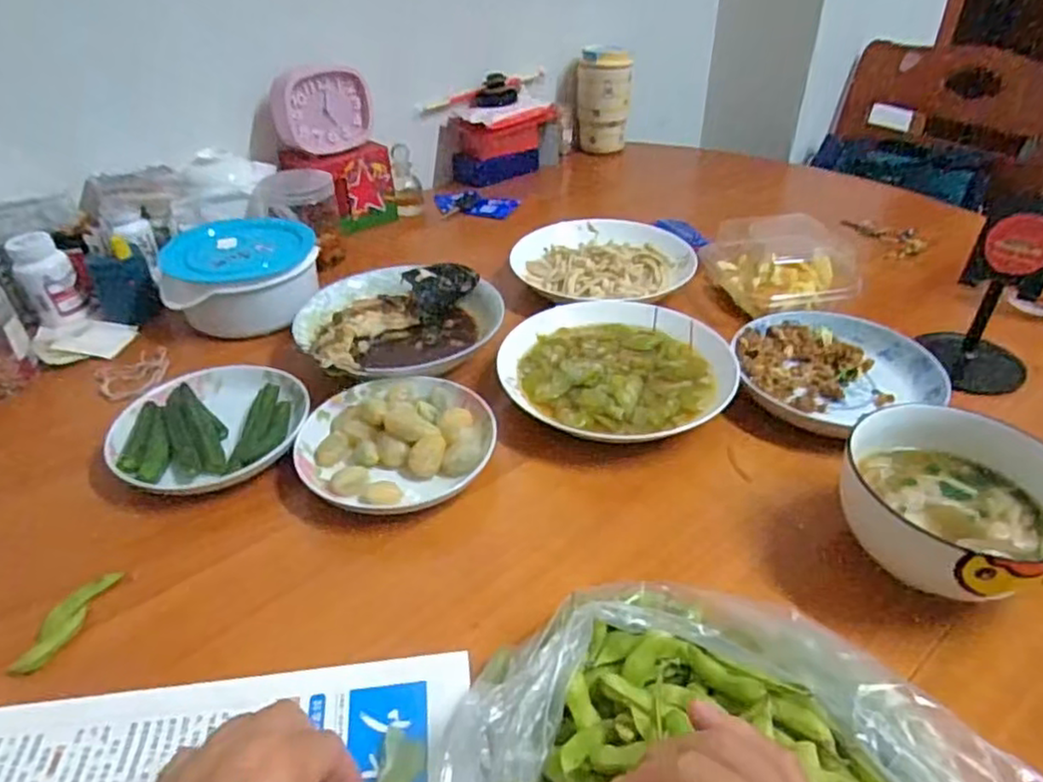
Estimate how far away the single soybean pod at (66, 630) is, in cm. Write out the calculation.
Endpoints: (107, 573), (24, 675)
Physical span ~ 8.3 cm
Span in pixels = sqrt((107 - 24)**2 + (675 - 573)**2) = 132 px
Focal length ~ 680 px
Depth = focal length * physical span / span in pixels = 680 * 8.3 / 132 = 42.8 cm
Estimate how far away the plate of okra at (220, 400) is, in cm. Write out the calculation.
Endpoints: (103, 461), (309, 393)
Physical span ~ 18.0 cm
Span in pixels = sqrt((309 - 103)**2 + (461 - 393)**2) = 217 px
Depth = focal length * physical span / span in pixels = 680 * 18.0 / 217 = 56.4 cm
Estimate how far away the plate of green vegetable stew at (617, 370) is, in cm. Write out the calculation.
Endpoints: (496, 370), (739, 370)
Physical span ~ 22.0 cm
Span in pixels = 739 - 496 = 243 px
Depth = focal length * physical span / span in pixels = 680 * 22.0 / 243 = 61.6 cm
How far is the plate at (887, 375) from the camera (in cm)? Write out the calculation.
Endpoints: (730, 348), (951, 392)
Physical span ~ 20.3 cm
Span in pixels = sqrt((951 - 730)**2 + (392 - 348)**2) = 225 px
Depth = focal length * physical span / span in pixels = 680 * 20.3 / 225 = 61.4 cm
